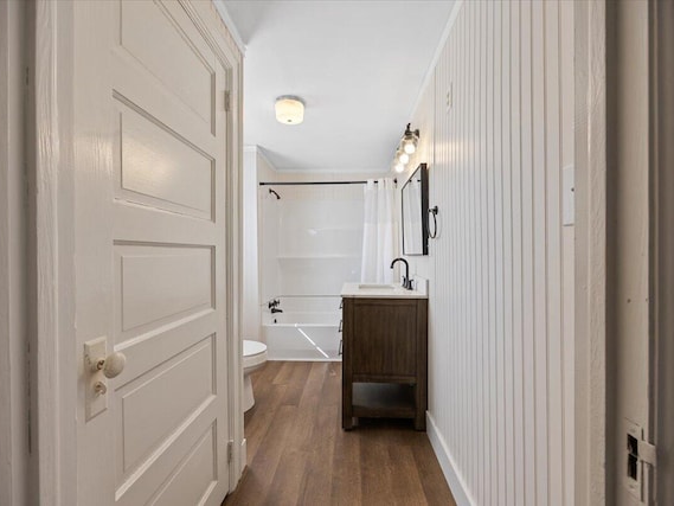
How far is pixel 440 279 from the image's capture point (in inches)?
76.8

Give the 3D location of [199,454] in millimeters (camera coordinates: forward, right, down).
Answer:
(1335, -540, 793)

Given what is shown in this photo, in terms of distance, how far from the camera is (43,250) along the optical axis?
560 millimetres

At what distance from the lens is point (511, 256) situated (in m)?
1.05

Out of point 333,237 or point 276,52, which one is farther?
point 333,237

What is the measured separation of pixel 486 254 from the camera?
49.0 inches

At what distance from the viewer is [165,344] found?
1.09 meters

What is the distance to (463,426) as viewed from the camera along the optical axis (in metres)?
1.50

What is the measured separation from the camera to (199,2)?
1.31 meters

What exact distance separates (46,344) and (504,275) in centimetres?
116

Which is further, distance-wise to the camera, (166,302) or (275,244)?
(275,244)

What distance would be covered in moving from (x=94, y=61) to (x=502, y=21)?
1.17 meters

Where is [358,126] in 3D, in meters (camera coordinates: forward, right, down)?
(3.02, 0.19, -1.14)

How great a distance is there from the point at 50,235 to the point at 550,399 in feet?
3.73

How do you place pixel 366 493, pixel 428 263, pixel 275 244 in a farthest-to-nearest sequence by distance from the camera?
pixel 275 244, pixel 428 263, pixel 366 493

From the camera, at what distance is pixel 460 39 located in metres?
1.51

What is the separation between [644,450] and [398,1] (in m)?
1.81

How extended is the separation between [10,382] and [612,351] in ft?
2.76

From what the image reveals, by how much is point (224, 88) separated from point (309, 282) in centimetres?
333

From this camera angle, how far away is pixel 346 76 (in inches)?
85.9

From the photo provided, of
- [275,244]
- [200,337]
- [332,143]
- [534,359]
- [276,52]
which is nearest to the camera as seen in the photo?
[534,359]

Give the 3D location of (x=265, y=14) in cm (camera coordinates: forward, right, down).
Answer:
(163, -34, -115)

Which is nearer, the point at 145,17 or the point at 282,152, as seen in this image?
the point at 145,17
